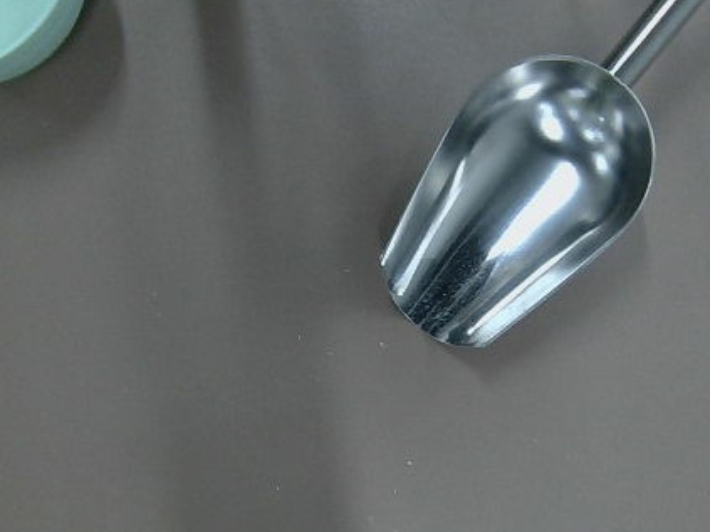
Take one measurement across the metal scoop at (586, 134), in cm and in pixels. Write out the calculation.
True size ≈ 8.6 cm
Endpoints: (502, 73), (649, 180)
Size in the image = √((649 - 502)² + (180 - 73)²) = 182 px
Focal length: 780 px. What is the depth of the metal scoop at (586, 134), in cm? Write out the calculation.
Distance from the camera = focal length · true size / size in the image = 780 · 8.6 / 182 = 36.9 cm
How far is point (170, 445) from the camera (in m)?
0.410
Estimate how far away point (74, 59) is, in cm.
43.1
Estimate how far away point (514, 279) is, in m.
0.376
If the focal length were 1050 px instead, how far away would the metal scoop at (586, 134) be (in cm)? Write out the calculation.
Distance from the camera = focal length · true size / size in the image = 1050 · 8.6 / 182 = 49.6 cm
